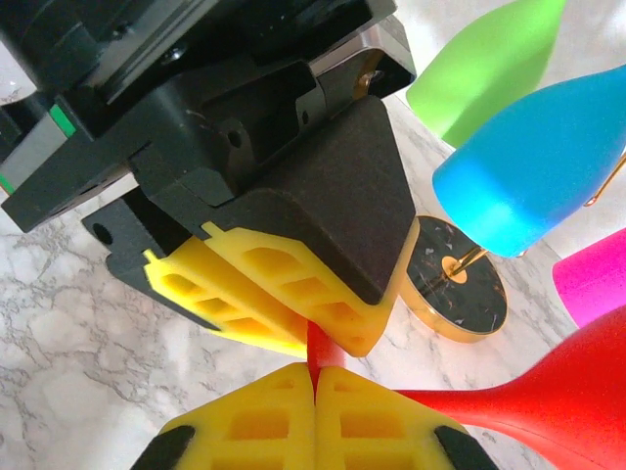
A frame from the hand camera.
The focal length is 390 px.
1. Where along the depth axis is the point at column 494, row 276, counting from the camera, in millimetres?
Its depth is about 456 millimetres.
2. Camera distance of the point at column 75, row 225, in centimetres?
About 28.2 centimetres.
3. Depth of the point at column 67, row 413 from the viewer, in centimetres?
About 21.6 centimetres from the camera.
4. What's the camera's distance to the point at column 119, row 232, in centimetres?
Somewhere near 8.8 centimetres.
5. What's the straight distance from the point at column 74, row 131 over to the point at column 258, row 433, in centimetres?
Around 6.3 centimetres, point to point.
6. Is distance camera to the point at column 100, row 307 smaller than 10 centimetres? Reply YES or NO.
NO
